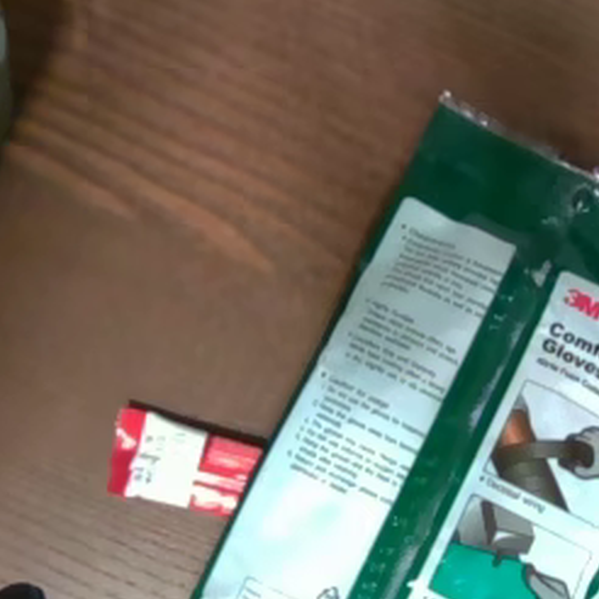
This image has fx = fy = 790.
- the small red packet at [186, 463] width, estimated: 32mm.
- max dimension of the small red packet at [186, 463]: 53mm.
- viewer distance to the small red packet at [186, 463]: 304mm.
